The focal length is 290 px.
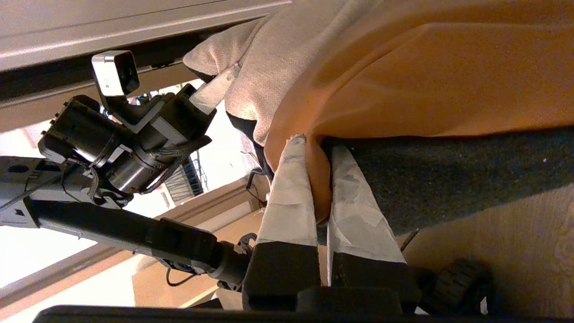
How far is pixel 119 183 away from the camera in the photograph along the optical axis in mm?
369

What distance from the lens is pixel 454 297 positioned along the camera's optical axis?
512mm

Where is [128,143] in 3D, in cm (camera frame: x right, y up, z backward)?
(-19.2, 2.3, -34.7)

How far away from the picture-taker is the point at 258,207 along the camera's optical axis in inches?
68.34

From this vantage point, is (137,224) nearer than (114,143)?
No

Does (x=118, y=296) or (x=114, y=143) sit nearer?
(x=114, y=143)

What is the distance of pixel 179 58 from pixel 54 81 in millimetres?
253

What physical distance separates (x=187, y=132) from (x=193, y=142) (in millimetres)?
13

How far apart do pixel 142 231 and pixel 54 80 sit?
1.179ft

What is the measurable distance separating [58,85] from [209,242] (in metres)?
0.448

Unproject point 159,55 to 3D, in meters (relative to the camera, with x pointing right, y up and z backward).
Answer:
(-0.293, 0.243, -0.656)

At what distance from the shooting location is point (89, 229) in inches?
20.33

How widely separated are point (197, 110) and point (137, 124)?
0.073 m

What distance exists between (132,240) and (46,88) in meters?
0.358

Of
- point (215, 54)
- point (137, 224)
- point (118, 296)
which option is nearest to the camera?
point (215, 54)

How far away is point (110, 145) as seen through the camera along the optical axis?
1.132 ft

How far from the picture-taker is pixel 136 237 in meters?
0.550

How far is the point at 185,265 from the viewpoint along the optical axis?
59.2 centimetres

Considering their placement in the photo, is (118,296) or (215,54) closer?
(215,54)

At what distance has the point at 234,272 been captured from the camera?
1.980 feet

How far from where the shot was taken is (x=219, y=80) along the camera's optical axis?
11.81 inches

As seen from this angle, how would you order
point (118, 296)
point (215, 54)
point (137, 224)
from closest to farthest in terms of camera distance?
point (215, 54), point (137, 224), point (118, 296)

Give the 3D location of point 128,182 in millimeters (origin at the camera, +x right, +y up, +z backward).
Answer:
(-204, -25, -368)
